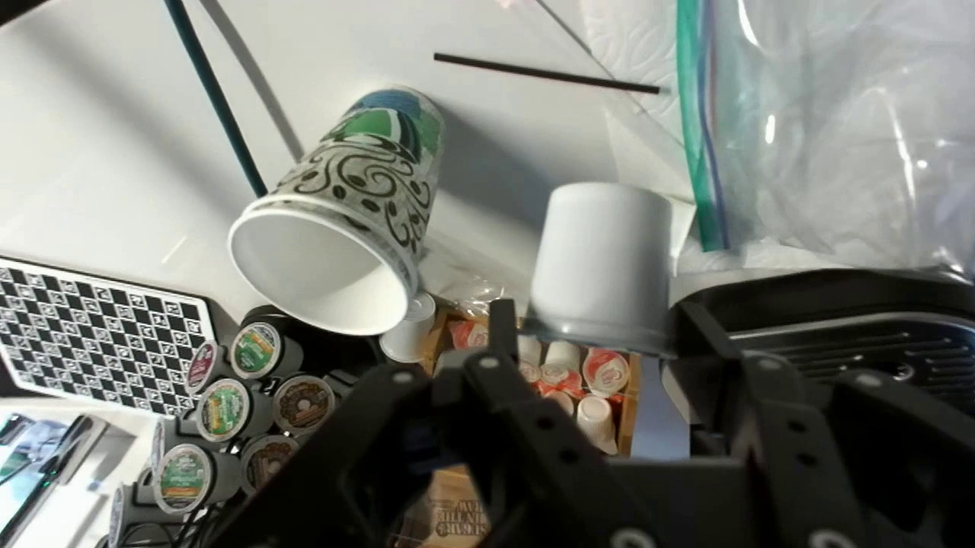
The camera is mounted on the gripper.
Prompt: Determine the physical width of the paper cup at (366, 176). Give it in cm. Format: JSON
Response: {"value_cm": 7.9}

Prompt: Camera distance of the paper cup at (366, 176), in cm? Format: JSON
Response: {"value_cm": 26.0}

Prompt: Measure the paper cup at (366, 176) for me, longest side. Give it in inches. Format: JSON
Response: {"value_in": 4.7}

